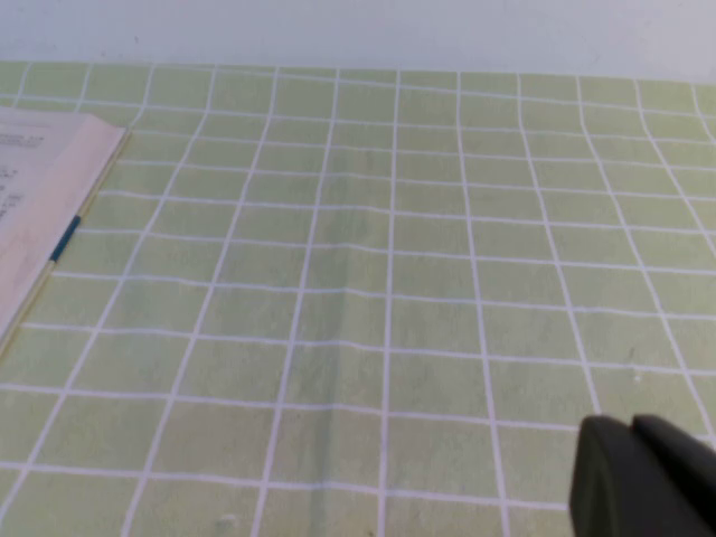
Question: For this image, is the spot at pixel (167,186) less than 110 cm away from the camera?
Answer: yes

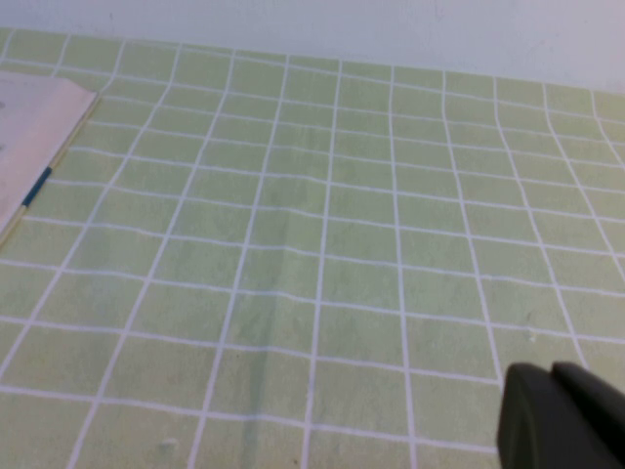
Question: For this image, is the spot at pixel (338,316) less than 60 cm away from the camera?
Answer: yes

